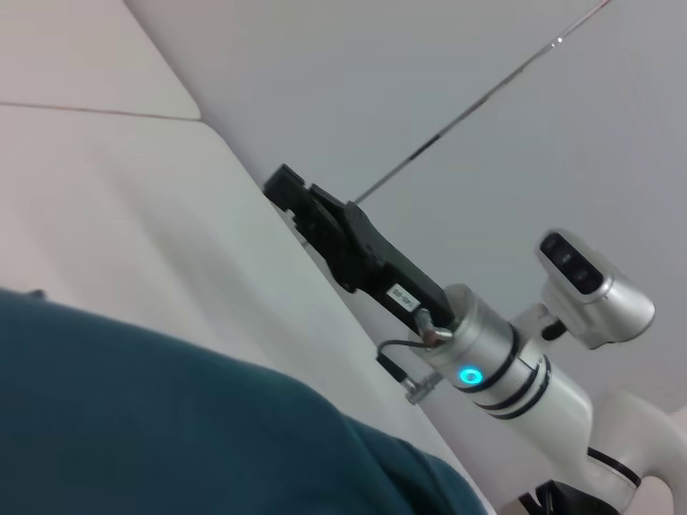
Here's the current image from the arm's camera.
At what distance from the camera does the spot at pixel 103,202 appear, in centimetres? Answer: Roughly 52.9 centimetres.
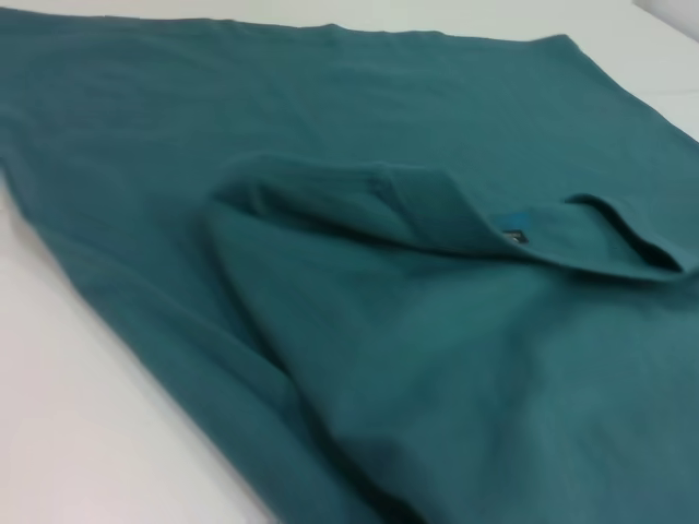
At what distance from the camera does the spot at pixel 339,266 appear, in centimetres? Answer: Roughly 31.9 centimetres.
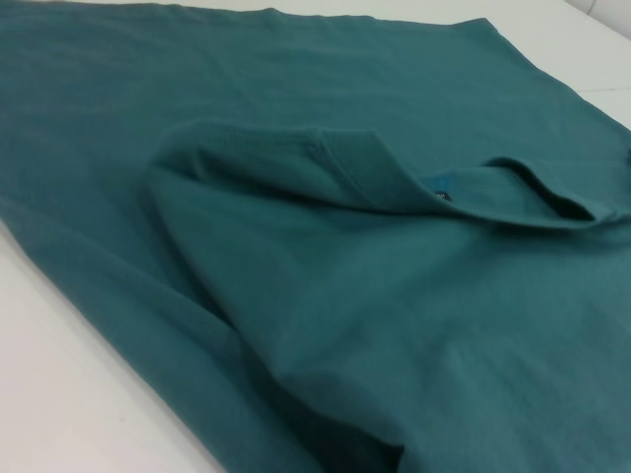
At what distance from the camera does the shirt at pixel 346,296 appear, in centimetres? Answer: Roughly 27.5 centimetres.
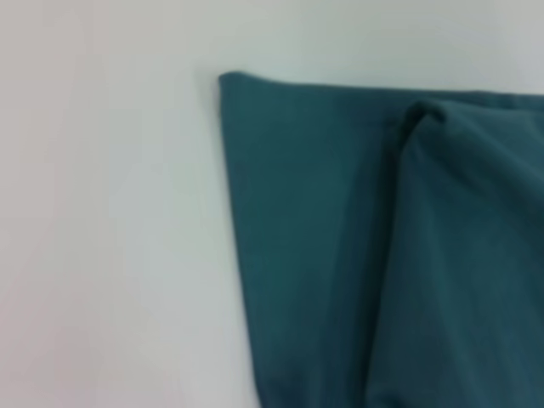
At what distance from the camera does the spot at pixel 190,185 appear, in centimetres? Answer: Roughly 23.8 centimetres.
